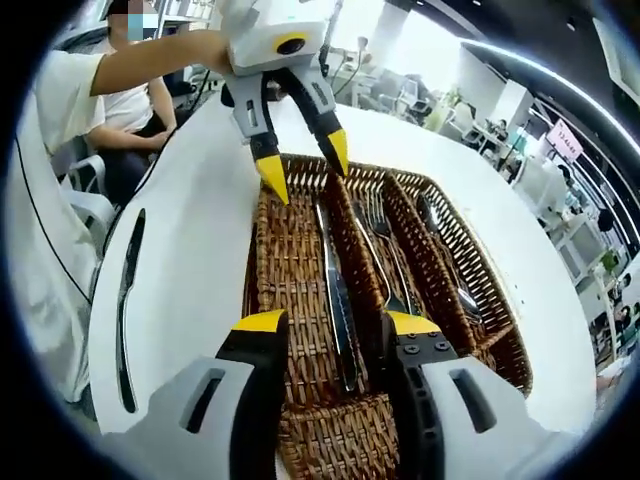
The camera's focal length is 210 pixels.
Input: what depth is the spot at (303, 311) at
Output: I'd say 171 millimeters.
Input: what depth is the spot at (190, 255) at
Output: I'd say 176 millimeters.
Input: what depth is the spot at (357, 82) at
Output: I'd say 1948 millimeters.
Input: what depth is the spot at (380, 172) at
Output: I'd say 284 millimeters.
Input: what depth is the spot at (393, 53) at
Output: I'd say 2691 millimeters.
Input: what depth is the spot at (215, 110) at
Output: I'd say 409 millimeters.
